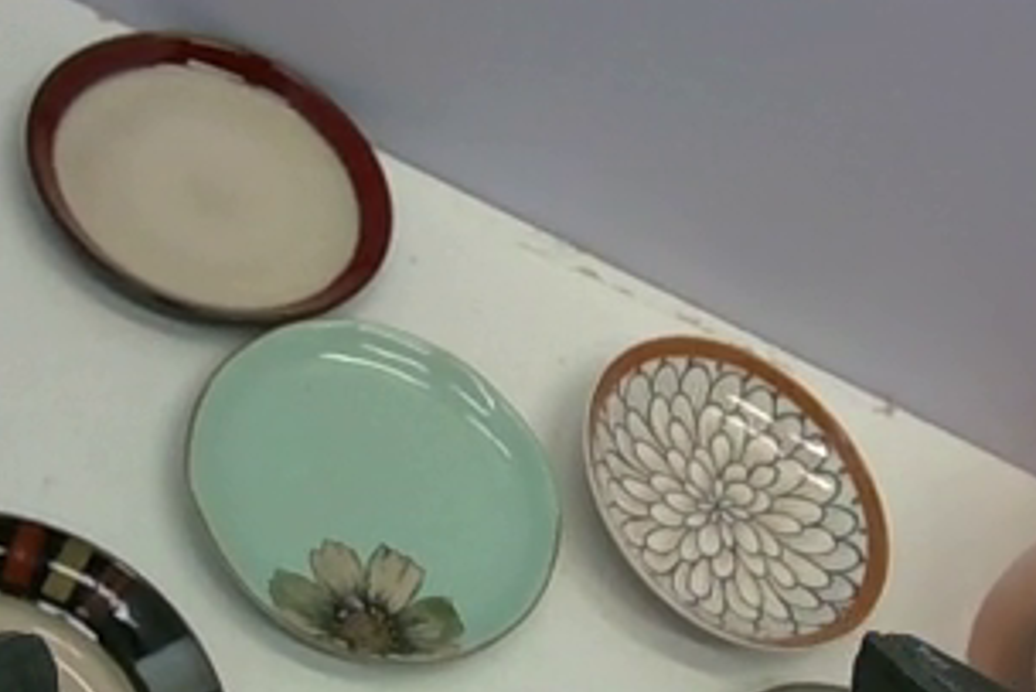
how wide the mint green plate at [376, 495] is? Round it. My estimate is 8 inches.
Depth to the mint green plate at [376, 495], please. Round it. Looks like 26 inches.
